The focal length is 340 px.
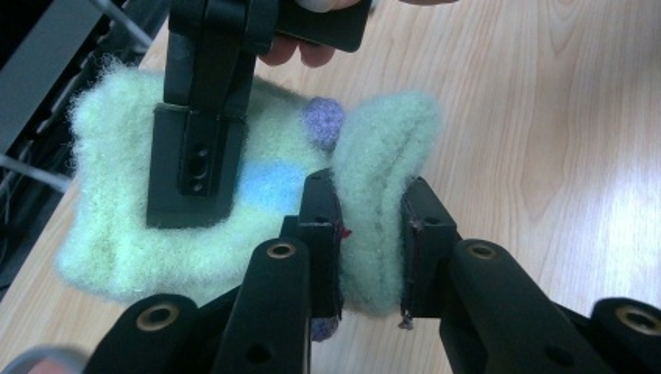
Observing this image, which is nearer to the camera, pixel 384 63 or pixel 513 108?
pixel 513 108

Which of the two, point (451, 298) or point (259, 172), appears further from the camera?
point (259, 172)

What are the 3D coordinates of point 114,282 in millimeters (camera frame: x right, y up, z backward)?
(-71, -31, -111)

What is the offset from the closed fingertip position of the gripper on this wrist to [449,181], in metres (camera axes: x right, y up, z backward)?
(0.072, 0.011, -0.119)

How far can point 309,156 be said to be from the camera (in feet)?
0.359

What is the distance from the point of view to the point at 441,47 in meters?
0.280

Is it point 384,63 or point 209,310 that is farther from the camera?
point 384,63

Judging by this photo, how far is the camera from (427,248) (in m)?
0.074

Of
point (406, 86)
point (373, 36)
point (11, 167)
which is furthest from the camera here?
point (11, 167)

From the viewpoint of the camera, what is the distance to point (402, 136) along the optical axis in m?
0.086

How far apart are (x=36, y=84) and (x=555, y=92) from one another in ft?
5.541

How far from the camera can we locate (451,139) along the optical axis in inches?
9.65

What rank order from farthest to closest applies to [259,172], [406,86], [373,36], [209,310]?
[373,36] > [406,86] > [259,172] > [209,310]

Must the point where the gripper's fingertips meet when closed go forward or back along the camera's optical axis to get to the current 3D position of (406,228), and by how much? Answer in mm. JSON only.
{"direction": "back", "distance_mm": 32}

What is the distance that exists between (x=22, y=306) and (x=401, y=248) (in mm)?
439

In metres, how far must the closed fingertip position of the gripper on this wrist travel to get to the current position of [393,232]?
0.028

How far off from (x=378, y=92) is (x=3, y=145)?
1550 millimetres

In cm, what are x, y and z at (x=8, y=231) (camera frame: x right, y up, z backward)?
(-136.9, -18.7, -143.0)

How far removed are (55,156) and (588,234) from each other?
196.3cm

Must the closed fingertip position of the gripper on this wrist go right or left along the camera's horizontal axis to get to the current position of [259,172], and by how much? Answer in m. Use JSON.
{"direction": "left", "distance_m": 0.032}

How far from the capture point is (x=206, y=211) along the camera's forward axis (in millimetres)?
105

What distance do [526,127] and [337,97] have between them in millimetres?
151

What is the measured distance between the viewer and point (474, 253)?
7.1cm

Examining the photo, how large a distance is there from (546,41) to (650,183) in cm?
12.2

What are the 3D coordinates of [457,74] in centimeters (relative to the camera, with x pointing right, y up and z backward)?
(10.0, 8.9, -26.5)

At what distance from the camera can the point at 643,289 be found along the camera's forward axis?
17.3 cm

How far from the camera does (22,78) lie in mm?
1262
